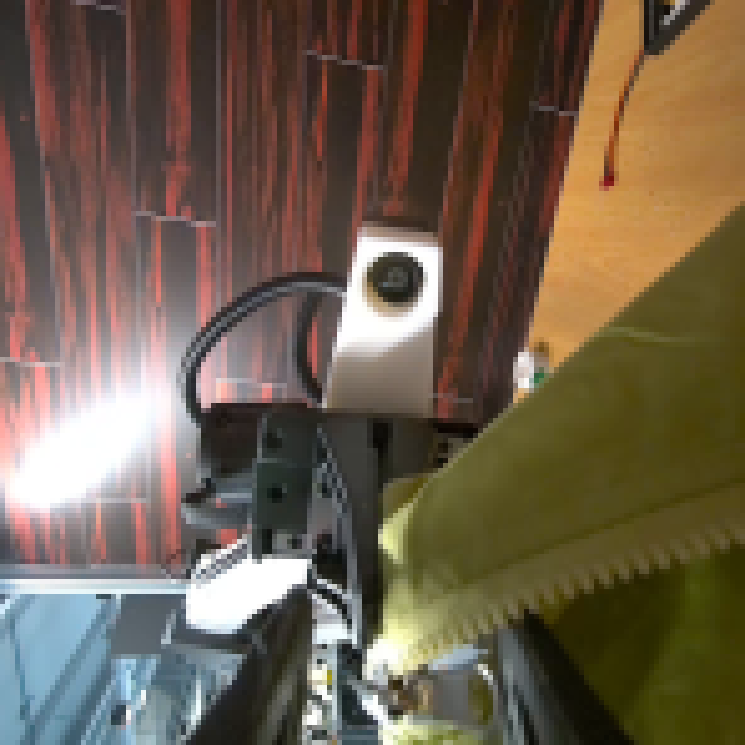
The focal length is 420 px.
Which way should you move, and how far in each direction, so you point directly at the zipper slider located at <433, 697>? Approximately 0.9 centimeters to the right and 1.5 centimeters down.
